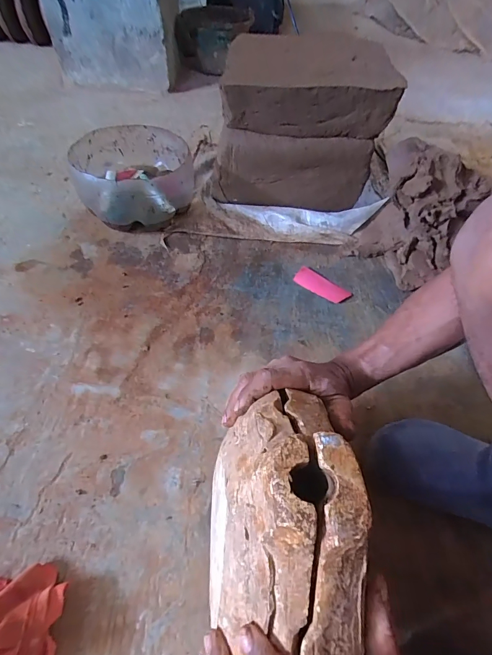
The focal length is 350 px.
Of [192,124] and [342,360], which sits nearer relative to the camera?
[342,360]

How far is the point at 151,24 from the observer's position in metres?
1.08

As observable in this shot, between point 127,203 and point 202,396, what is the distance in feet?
1.29

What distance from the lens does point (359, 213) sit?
0.79m

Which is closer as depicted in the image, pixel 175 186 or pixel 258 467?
pixel 258 467

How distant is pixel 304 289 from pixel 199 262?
21.5cm

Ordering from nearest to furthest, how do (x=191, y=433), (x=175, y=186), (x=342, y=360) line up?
(x=342, y=360) → (x=191, y=433) → (x=175, y=186)

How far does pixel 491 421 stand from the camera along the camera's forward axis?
527mm

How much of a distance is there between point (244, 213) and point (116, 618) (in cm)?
72.1

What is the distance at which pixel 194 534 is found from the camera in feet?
1.40

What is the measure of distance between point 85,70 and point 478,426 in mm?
1458

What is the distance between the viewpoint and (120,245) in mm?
726

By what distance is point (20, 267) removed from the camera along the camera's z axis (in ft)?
2.20

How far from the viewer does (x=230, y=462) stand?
30.0 centimetres

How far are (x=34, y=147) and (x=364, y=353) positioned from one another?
100.0 cm

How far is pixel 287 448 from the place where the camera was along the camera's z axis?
0.750 feet

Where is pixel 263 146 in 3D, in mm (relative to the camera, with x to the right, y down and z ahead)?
(35, -355, 689)

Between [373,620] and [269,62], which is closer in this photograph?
[373,620]

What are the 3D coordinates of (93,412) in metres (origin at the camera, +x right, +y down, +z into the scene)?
(-0.220, 0.123, 0.508)

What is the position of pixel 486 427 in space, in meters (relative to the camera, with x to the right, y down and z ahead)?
(0.358, 0.149, 0.525)

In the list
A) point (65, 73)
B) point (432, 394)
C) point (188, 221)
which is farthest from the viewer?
point (65, 73)

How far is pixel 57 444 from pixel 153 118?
1.08 metres

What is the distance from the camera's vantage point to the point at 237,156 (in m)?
0.71
